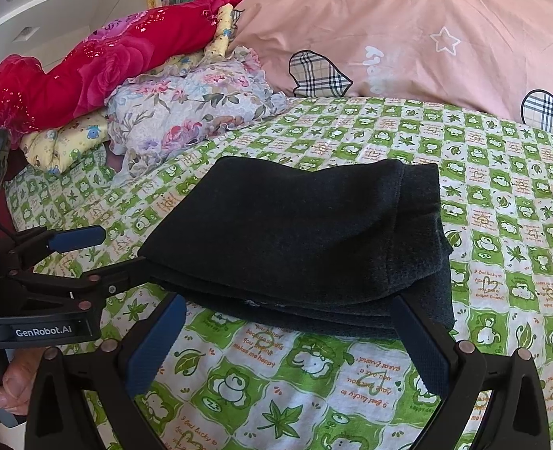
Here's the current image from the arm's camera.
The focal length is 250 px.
**Question:** i need the depth for the spot at pixel x=457, y=333
**Answer:** Close to 12.7 cm.

**Question:** What's the depth to the spot at pixel x=384, y=340?
**Answer:** Roughly 14.1 cm from the viewpoint.

**Question:** Can you tell how far the spot at pixel x=478, y=264 is from the camera?
**Answer:** 16.1 cm.

**Question:** Need depth of the spot at pixel x=180, y=35 from the camera.
**Answer:** Roughly 44.2 cm from the viewpoint.

**Question:** Tell me which of the spot at pixel x=300, y=277 and the spot at pixel x=95, y=264 is more distant from the lens.
**Answer:** It's the spot at pixel x=95, y=264.

